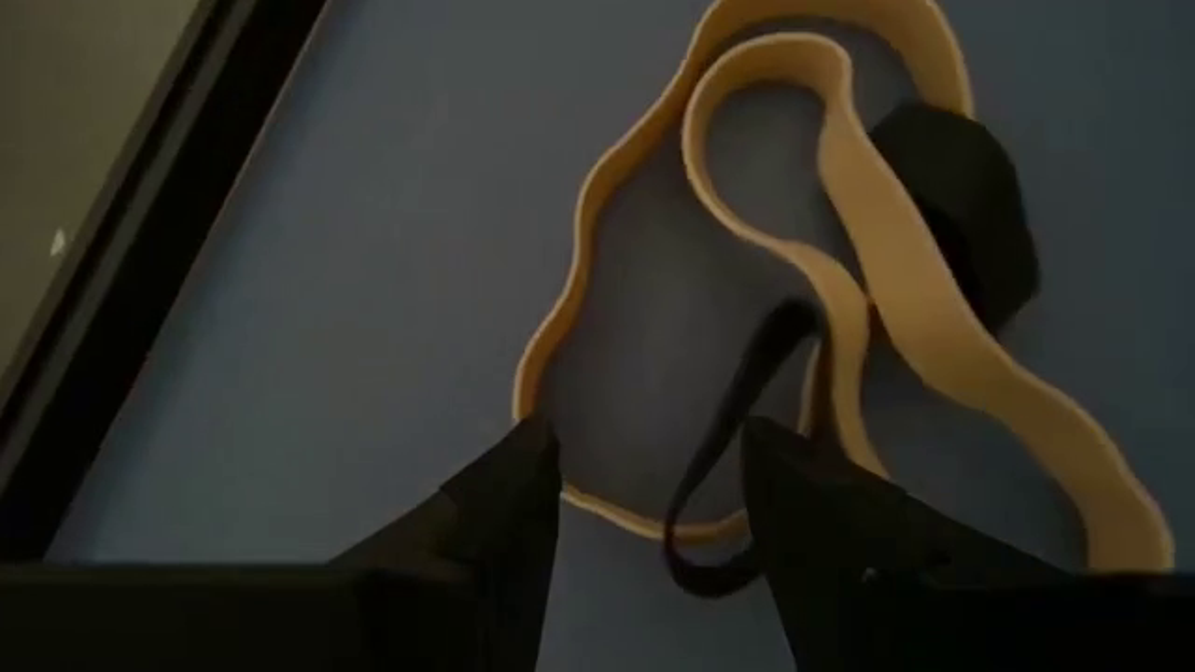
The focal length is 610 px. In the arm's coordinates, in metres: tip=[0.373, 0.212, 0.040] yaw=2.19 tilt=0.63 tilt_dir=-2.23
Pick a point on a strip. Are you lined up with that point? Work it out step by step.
Strip: at (947, 348)
Where the gripper would land if lowered straight down: (675, 456)
Gap right in the image ≈ 0.054 m
Gap up in the image ≈ 0.017 m
Image right, in the arm's axes = (cos(yaw), sin(yaw)) = (cos(2.19), sin(2.19)) = (-0.580, 0.814)
Image up, in the arm's axes = (-sin(yaw), cos(yaw)) = (-0.814, -0.580)
Move = gap right × image right + gap up × image up = 0.054 × (-0.580, 0.814) + 0.017 × (-0.814, -0.580) = (-0.045, 0.034) m
New position = tip + move = (0.373, 0.212) + (-0.045, 0.034) = (0.328, 0.246) m
Distance to move = √((-0.045)² + 0.034²) = 0.056 m
Lined up (within 0.02 m)? 0.056 ≥ 0.02, so no
